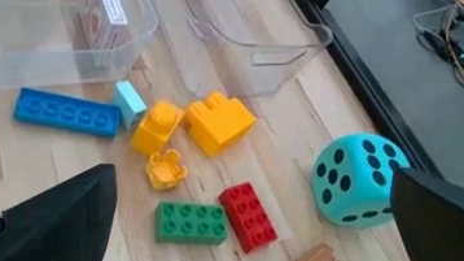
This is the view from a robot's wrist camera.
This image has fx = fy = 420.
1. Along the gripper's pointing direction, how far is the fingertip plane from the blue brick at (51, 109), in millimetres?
289 mm.
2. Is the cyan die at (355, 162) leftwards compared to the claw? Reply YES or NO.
NO.
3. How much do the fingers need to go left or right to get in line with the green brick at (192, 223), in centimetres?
3.3 cm left.
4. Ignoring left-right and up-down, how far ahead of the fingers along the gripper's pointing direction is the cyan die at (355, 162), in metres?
0.300 m.
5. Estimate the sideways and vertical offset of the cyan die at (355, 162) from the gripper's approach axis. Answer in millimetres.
136 mm right, then 151 mm down.
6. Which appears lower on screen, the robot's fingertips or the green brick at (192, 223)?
The green brick at (192, 223).
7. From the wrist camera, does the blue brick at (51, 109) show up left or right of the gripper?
Left.
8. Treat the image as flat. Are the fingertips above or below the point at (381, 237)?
Above.
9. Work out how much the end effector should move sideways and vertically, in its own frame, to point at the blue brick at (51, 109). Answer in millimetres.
172 mm left, then 87 mm down.
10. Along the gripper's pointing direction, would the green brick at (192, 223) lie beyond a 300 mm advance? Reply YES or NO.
NO.
